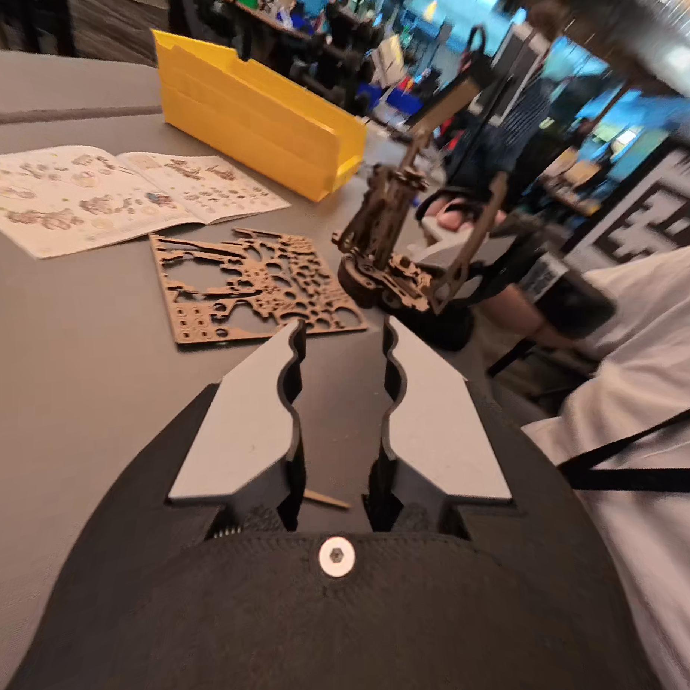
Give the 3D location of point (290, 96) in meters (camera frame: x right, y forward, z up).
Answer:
(-0.101, 0.571, 0.468)

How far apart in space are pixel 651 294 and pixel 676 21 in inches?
261.65

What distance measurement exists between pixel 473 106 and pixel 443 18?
534.5 centimetres

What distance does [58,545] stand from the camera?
12.9 centimetres

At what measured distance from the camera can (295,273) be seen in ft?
1.091

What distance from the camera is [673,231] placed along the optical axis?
22.48 inches

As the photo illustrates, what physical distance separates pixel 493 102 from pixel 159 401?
186.1 cm

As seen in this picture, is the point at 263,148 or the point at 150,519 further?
the point at 263,148

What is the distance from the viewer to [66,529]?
0.133 m

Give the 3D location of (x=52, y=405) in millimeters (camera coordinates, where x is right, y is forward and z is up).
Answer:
(-157, 163, -32)

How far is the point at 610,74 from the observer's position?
4.612m

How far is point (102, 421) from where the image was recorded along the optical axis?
0.167 m

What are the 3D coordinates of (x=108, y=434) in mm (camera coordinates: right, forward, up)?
(-128, 164, -48)

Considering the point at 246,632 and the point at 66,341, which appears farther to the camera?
the point at 66,341

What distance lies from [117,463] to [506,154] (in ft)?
6.747

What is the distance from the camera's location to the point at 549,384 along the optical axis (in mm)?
1947

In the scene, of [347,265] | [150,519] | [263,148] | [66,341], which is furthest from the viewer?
[263,148]

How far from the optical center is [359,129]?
57.8 cm

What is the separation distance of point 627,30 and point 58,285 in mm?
7198

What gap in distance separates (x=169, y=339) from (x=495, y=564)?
0.230m

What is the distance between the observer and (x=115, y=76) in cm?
52.2

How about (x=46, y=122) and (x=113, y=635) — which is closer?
(x=113, y=635)

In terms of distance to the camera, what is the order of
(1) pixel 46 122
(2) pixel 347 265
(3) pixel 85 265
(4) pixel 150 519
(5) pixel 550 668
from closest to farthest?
(5) pixel 550 668
(4) pixel 150 519
(2) pixel 347 265
(3) pixel 85 265
(1) pixel 46 122
